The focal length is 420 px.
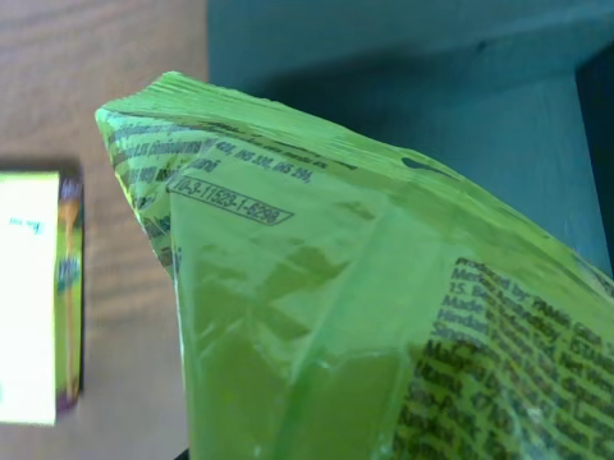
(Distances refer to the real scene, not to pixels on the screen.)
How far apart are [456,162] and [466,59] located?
63 millimetres

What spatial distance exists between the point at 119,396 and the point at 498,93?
313mm

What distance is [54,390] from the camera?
0.26 m

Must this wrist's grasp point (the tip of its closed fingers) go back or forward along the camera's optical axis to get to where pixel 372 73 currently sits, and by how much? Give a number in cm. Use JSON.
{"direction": "forward", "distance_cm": 12.4}

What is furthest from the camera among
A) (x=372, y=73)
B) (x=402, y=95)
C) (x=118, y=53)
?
(x=118, y=53)

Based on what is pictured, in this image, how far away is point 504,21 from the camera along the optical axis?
0.19m

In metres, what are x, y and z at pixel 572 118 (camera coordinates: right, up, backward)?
(0.160, 0.067, -0.241)

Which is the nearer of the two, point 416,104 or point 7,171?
point 416,104

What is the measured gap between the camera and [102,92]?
11.00 inches

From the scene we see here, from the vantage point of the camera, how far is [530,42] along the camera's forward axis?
0.20m

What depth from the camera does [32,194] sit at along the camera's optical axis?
258mm

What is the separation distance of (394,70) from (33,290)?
0.24m

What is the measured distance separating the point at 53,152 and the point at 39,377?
0.473ft

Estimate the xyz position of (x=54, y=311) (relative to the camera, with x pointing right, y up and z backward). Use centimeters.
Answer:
(-15.2, -4.9, -25.6)

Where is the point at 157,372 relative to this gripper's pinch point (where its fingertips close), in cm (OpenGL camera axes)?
(-10.2, -6.1, -18.4)

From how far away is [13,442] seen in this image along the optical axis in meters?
0.29

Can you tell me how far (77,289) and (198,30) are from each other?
186mm

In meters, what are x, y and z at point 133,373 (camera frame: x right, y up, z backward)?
(-0.115, -0.096, -0.281)

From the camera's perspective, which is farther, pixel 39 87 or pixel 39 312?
pixel 39 87

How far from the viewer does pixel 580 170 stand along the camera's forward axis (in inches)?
9.47

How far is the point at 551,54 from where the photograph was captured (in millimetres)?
209

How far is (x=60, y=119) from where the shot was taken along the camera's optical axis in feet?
0.93

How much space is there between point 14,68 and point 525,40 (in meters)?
0.32

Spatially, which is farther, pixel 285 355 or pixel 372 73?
pixel 372 73

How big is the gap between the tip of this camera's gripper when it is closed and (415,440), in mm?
43

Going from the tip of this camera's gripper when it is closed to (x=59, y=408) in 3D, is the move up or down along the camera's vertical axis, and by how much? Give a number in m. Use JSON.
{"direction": "down", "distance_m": 0.076}

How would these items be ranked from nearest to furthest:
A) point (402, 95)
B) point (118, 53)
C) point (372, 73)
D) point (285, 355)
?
point (285, 355), point (372, 73), point (402, 95), point (118, 53)
